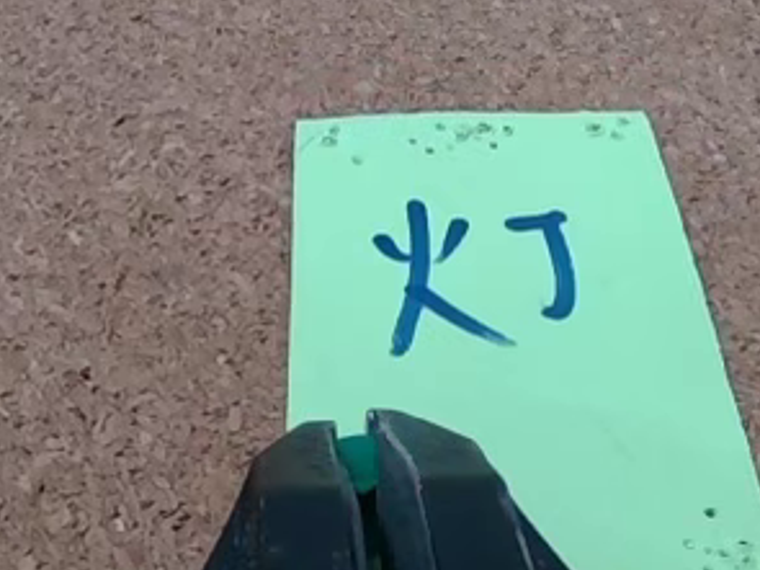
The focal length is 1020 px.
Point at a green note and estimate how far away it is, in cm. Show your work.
Position in the image: (555, 339)
Endpoints: (289, 368), (722, 368)
Apparent span = 722 - 289 = 433 px
Physical span ≈ 5.0 cm
Distance from the camera = focal length × physical span / apparent span = 1020 × 5.0 / 433 = 11.8 cm
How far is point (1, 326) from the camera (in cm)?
12.5
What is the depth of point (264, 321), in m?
0.124
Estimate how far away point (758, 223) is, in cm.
12.9
